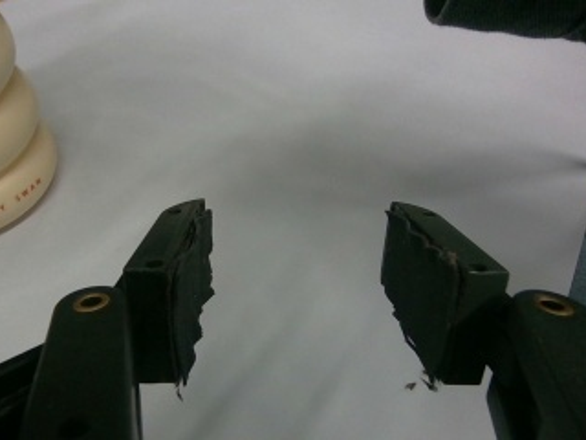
Input: how much deeper in the frame is the point at (531, 176) than the point at (127, 134)
I need it in centimeters.
Output: 4.1 cm
Input: Using depth, how far is the point at (345, 327) from the point at (127, 134) in centimeters?
Output: 19.0 cm
Input: What's farther from the viewpoint: the point at (345, 327) or the point at (376, 164)?
Output: the point at (376, 164)
Input: What distance separates the point at (484, 407) from the camera in centimeters?
Output: 19.4 cm
